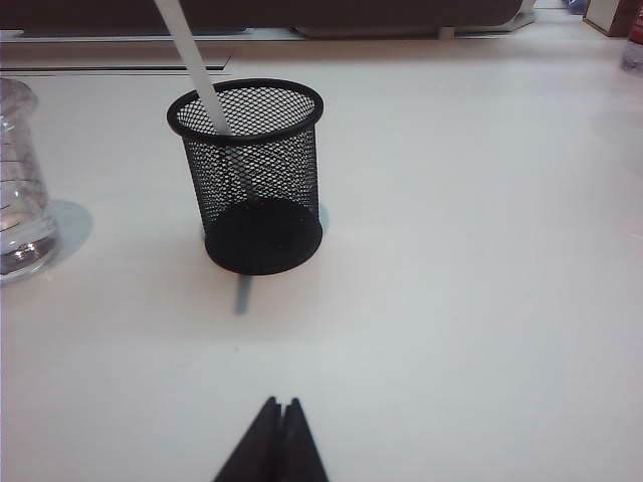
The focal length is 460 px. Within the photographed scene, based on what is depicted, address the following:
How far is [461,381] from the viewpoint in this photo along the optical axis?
237 millimetres

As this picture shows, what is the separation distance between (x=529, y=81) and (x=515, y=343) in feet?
1.404

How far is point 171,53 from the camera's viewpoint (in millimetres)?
666

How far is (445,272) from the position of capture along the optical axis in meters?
0.302

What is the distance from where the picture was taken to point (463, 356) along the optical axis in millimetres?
249

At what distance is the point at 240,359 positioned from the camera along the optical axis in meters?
0.249

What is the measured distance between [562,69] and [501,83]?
0.346ft

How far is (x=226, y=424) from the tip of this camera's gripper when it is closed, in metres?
0.140

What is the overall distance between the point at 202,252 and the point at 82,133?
9.88 inches

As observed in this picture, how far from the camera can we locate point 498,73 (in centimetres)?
59.2

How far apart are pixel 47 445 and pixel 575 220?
360 mm

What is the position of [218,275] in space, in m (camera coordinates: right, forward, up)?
(-0.072, 0.301, -0.024)

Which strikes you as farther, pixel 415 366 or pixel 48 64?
pixel 48 64

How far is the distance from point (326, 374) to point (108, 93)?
0.474m

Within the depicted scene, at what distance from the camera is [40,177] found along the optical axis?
0.298 m

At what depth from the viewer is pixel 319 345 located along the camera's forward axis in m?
0.256

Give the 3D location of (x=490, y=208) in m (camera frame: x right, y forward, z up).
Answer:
(0.128, 0.358, 0.024)

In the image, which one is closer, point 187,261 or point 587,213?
point 187,261

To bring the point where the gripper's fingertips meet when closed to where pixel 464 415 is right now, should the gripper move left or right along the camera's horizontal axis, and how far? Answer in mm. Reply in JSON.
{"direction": "right", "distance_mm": 76}

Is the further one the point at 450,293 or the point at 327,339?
the point at 450,293

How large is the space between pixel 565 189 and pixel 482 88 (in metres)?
0.223

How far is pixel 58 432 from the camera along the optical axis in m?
0.218

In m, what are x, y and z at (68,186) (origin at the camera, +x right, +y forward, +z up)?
(-0.219, 0.390, 0.045)

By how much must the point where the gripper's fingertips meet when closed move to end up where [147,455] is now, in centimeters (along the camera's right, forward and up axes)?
(-7.3, 11.3, -6.1)

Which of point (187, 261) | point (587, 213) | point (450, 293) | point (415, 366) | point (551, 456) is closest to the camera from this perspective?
point (551, 456)

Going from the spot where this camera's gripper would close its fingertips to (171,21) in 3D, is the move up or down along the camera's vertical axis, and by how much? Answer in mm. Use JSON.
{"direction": "up", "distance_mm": 118}

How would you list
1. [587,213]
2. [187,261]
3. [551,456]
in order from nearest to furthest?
[551,456] < [187,261] < [587,213]
